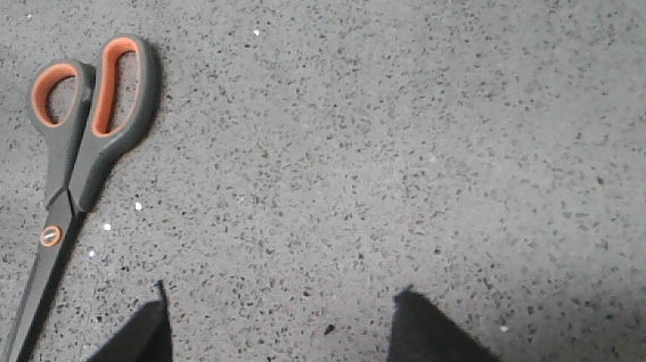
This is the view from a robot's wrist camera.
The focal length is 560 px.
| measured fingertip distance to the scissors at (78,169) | 20.0 cm. |
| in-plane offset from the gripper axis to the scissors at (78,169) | Left by 10.3 cm / down by 2.0 cm. |
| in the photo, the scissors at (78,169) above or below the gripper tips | Above. |
